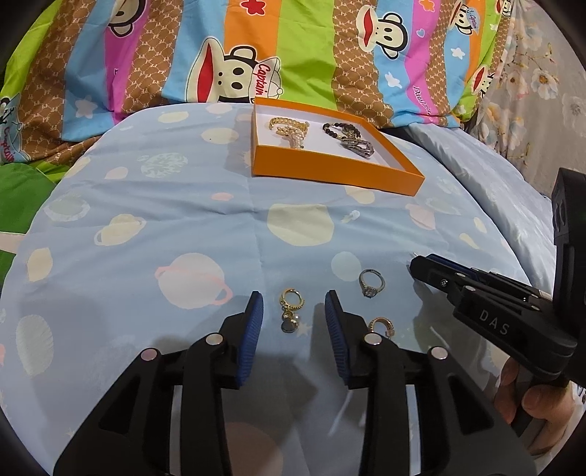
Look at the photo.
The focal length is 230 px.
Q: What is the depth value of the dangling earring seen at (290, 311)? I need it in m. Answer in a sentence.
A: The dangling earring seen at (290, 311) lies at roughly 0.131 m from the camera.
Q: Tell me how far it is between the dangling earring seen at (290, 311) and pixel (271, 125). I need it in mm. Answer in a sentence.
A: The distance of the dangling earring seen at (290, 311) from pixel (271, 125) is about 274 mm.
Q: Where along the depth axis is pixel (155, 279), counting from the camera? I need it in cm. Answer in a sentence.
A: Pixel (155, 279) sits 12.3 cm from the camera.
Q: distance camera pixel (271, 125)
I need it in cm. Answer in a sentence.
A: Pixel (271, 125) sits 30.4 cm from the camera.
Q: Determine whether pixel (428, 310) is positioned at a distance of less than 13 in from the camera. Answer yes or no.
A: Yes.
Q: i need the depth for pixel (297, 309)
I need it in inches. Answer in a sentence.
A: The camera is separated from pixel (297, 309) by 5.2 in.
